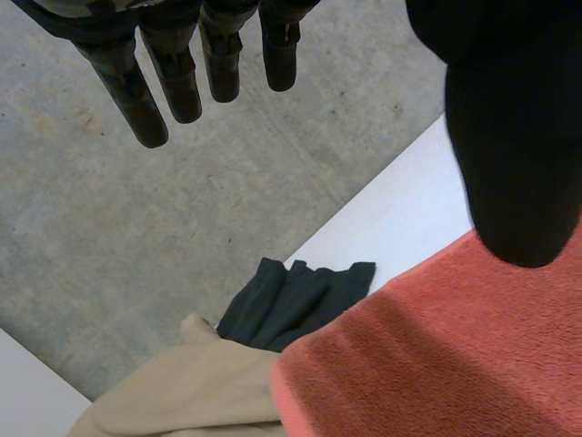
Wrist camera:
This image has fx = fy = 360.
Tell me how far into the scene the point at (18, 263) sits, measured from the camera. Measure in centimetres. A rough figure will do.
57 cm
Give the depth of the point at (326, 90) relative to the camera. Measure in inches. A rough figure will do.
27 in
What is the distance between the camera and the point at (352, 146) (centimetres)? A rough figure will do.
70 cm
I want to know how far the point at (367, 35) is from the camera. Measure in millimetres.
689 mm
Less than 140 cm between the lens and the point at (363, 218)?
yes
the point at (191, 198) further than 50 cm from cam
yes
